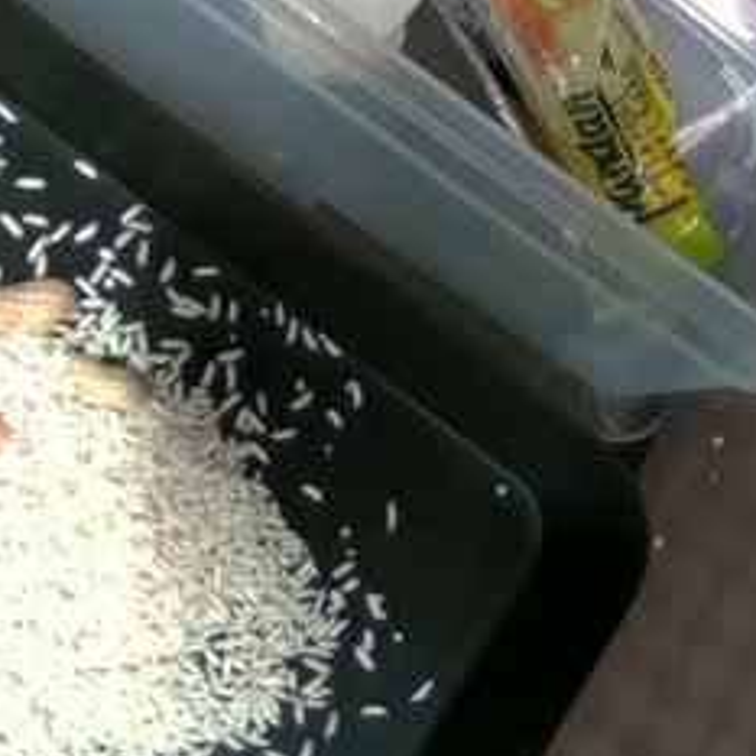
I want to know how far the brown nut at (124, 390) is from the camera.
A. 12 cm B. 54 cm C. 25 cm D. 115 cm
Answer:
C
